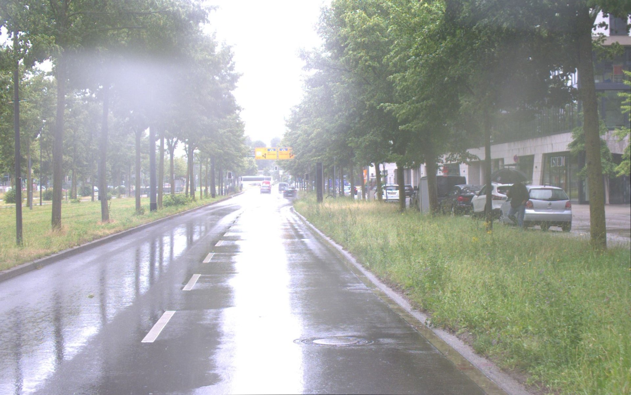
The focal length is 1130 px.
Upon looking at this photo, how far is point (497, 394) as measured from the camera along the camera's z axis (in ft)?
28.5

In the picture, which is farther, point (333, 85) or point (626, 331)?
point (333, 85)

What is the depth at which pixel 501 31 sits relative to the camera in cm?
2105

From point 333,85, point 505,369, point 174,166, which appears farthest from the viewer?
point 174,166

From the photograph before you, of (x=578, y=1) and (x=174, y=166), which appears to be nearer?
(x=578, y=1)

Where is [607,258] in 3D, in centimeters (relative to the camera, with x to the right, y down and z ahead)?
(508, 111, 1948)

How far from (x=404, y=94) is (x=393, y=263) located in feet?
61.6

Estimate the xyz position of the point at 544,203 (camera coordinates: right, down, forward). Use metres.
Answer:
(7.20, 0.32, 35.13)

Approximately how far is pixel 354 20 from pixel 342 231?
36.2 ft

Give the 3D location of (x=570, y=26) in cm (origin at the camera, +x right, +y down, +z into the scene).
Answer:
(494, -318, 2166)

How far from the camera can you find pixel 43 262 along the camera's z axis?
68.1 ft

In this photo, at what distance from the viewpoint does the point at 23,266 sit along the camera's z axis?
64.6 ft

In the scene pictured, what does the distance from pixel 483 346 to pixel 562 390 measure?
7.82ft

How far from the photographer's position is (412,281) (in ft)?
56.6

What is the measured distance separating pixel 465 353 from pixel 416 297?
16.3 ft

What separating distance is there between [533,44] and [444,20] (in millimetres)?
2312

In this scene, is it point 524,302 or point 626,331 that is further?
point 524,302

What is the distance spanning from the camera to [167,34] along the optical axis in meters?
31.1

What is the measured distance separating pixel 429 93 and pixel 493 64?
8082 mm

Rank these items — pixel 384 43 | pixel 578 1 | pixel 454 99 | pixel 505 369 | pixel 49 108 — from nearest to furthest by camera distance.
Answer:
pixel 505 369 < pixel 578 1 < pixel 454 99 < pixel 384 43 < pixel 49 108

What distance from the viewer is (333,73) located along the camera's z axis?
40.0 meters

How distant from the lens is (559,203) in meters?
35.1

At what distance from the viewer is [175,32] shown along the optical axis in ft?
98.9
